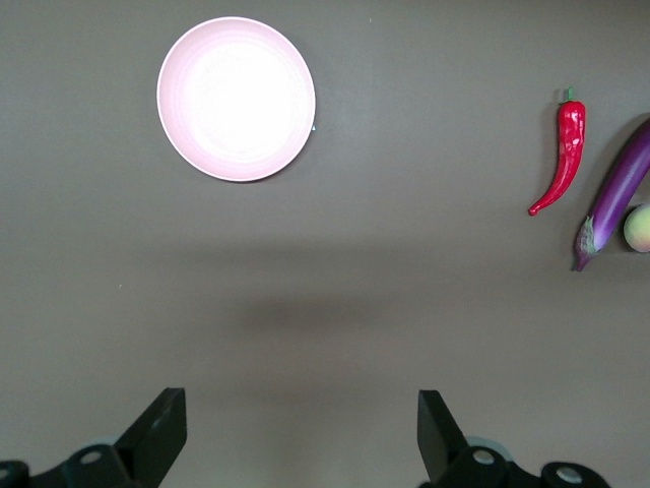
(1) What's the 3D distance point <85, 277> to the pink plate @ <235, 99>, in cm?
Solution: 32.4
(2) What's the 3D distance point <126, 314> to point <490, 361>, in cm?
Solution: 55.1
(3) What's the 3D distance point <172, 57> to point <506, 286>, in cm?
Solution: 55.5
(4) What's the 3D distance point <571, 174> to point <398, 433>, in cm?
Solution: 46.5
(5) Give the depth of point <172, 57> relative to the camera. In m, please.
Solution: 0.481
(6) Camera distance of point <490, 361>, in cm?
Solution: 61.1
